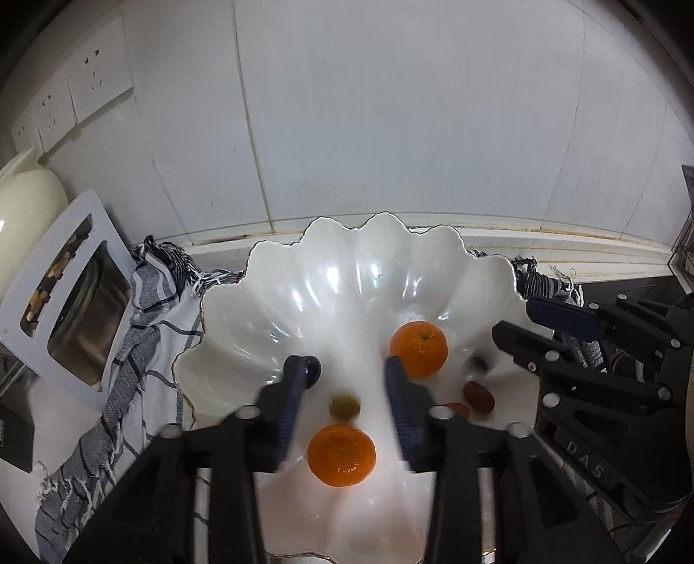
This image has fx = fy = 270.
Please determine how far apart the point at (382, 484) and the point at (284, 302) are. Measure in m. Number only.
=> 0.170
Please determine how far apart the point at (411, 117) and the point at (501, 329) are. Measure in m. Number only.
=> 0.185
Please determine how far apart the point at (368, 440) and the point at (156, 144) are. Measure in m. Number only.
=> 0.311
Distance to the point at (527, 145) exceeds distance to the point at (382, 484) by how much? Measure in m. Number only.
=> 0.043
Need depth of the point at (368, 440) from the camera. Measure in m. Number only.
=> 0.156
